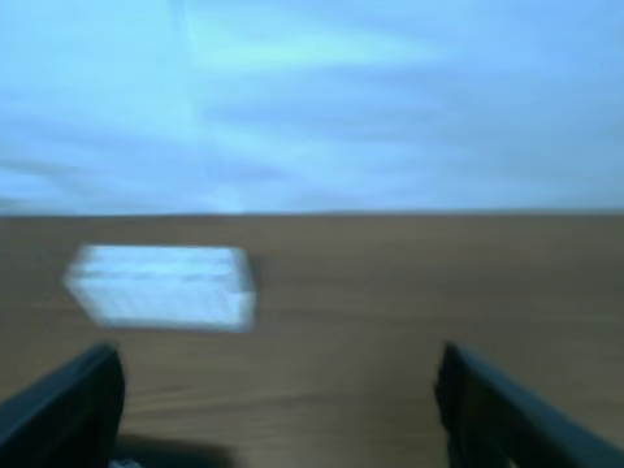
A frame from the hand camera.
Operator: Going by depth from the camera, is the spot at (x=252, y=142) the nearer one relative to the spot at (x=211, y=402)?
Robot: no
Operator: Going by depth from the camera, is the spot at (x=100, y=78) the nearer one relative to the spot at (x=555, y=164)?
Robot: yes
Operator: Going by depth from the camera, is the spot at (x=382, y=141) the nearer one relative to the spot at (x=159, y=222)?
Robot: yes
